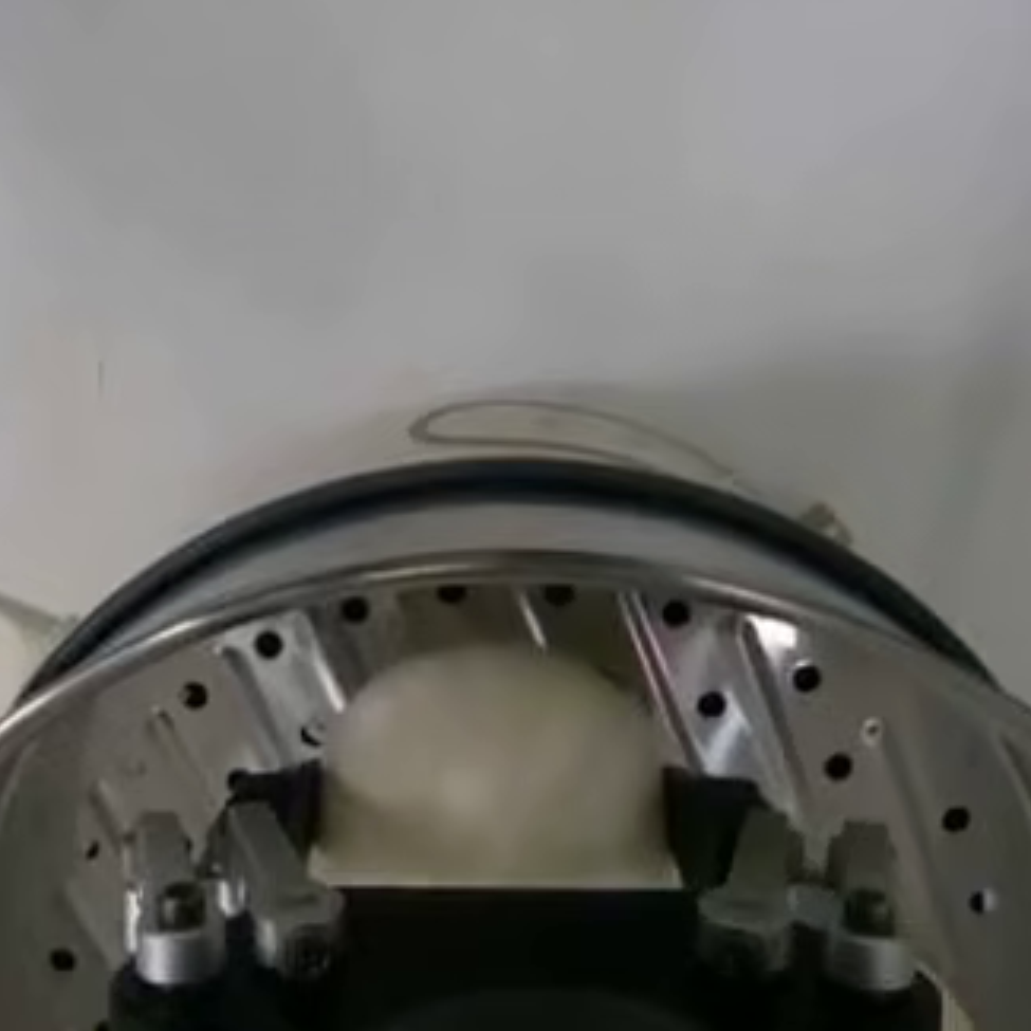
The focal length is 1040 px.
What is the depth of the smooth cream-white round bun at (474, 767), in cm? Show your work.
Actual size ≈ 7.2 cm
Endpoints: (325, 767), (658, 767)
Apparent size = 658 - 325 = 333 px
Depth = focal length × actual size / apparent size = 1040 × 7.2 / 333 = 22.5 cm
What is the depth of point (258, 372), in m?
0.373
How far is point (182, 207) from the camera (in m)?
0.357
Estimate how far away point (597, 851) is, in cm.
21.0
